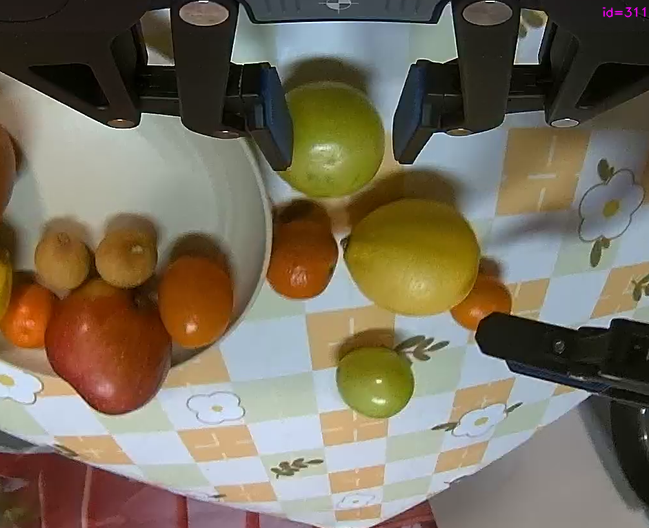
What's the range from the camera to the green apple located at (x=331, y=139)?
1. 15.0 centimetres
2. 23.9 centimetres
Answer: 1. 15.0 centimetres
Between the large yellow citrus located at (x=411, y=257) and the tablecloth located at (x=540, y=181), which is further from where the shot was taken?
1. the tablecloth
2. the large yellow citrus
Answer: 1. the tablecloth
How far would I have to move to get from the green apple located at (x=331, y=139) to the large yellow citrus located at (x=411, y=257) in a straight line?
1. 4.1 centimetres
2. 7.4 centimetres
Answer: 2. 7.4 centimetres
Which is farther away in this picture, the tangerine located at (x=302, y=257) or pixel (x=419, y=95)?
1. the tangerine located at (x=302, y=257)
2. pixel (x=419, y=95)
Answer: 1. the tangerine located at (x=302, y=257)
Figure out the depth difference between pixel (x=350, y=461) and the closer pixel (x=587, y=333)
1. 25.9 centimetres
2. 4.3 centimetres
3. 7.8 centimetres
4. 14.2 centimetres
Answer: 1. 25.9 centimetres
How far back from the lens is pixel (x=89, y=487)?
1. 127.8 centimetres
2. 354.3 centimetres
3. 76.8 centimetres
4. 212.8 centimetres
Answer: 3. 76.8 centimetres
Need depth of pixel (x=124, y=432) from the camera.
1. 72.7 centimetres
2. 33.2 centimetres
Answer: 2. 33.2 centimetres
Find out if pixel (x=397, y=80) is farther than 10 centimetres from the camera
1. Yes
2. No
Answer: 1. Yes
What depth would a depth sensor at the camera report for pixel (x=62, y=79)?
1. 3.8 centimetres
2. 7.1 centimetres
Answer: 2. 7.1 centimetres
